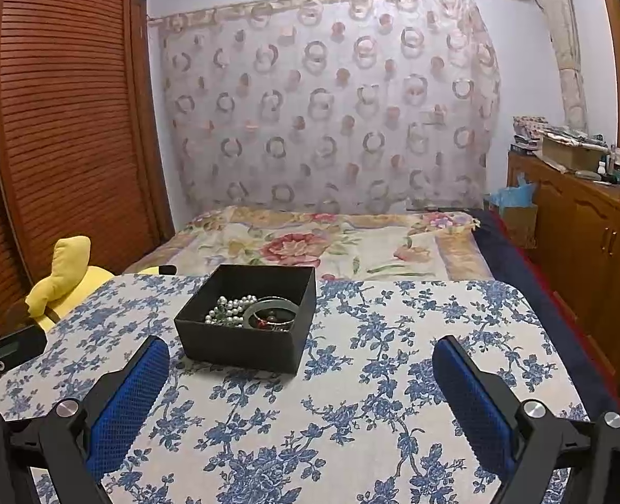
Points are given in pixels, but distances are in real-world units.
Q1. How far is point <537, 32> from point <337, 301>? No need to be exact. Write numbers in words.
A1. two hundred forty-six centimetres

Q2. Point <352, 372> is how far from the camera? No need to be exact. Write numbers in words.
A2. thirty-one centimetres

Q3. How far is point <337, 301> from where the picture was taken? No need to be exact. Write numbers in words.
A3. forty-three centimetres

Q4. What depth would a depth sensor at the camera report for point <434, 113>? No need to be exact. Write numbers in words.
A4. one hundred eighty-seven centimetres

Q5. Tell me the distance between the camera and point <207, 331>. No need to be exact. Write numbers in words.
A5. thirty-one centimetres

Q6. how far point <207, 331> from point <434, 113>
No need to be exact. Write numbers in words.
A6. two hundred five centimetres

Q7. Given point <85, 177> and point <537, 32>, return the one farther from the camera.
A7. point <537, 32>

